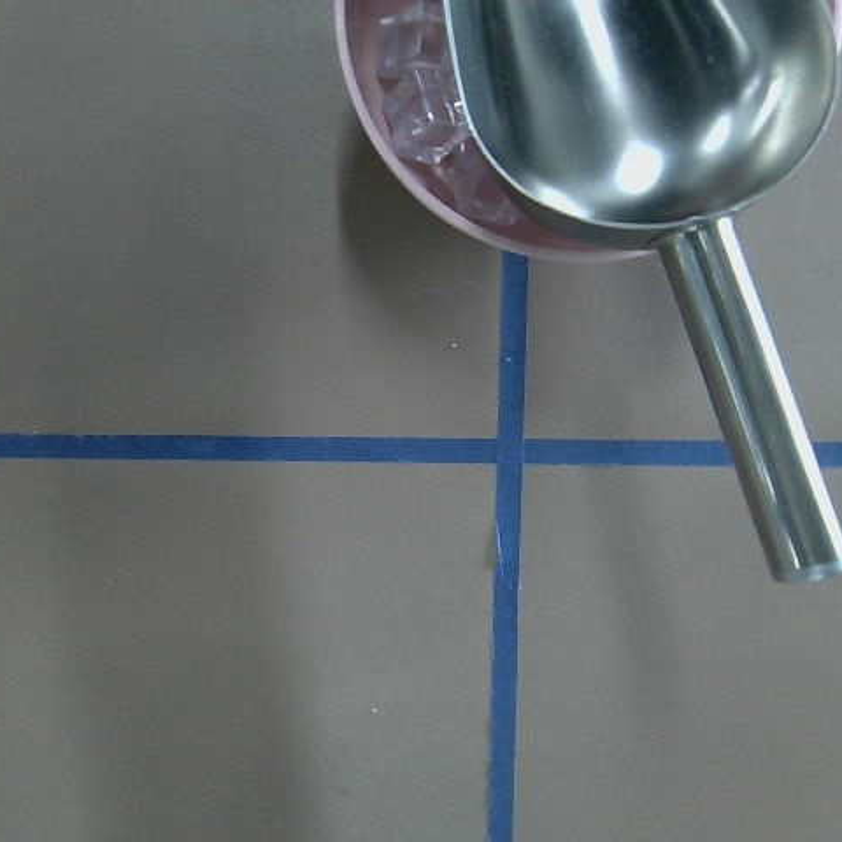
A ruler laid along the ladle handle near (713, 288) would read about 3.7 inches.
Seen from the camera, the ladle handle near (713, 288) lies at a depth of 8.3 inches.
